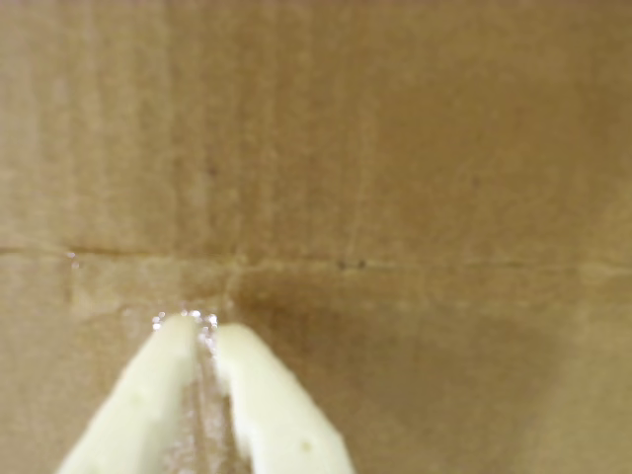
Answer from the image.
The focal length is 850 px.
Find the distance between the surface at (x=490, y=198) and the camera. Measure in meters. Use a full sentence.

The surface at (x=490, y=198) has a depth from the camera of 0.093 meters.

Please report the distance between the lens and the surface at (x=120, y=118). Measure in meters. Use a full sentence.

From the lens, the surface at (x=120, y=118) is about 0.091 meters away.

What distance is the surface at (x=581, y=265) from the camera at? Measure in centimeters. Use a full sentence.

The distance from the camera to the surface at (x=581, y=265) is 9.5 centimeters.

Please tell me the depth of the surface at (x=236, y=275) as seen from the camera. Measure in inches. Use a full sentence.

The range from the camera to the surface at (x=236, y=275) is 3.8 inches.

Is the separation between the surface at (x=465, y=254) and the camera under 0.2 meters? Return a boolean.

True

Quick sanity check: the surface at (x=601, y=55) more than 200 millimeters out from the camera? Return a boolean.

False

